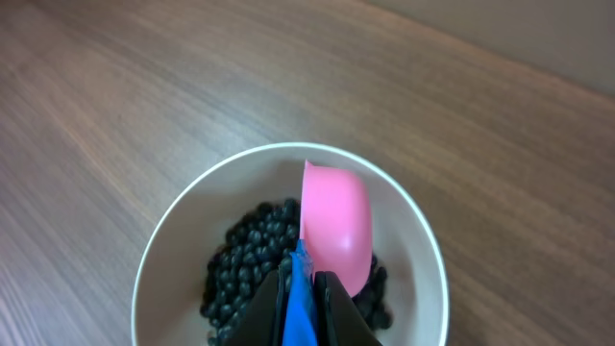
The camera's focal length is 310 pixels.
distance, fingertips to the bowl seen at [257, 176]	5.2 inches
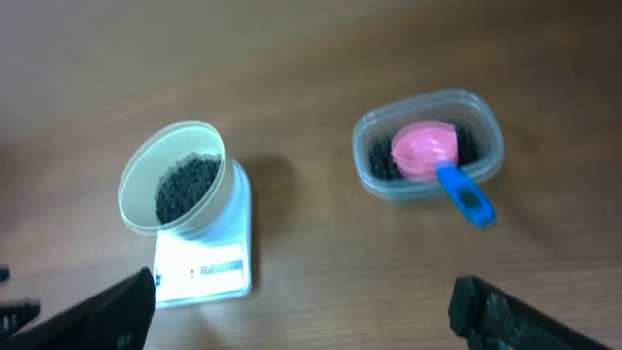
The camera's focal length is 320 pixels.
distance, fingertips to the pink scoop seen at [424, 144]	13.1 inches
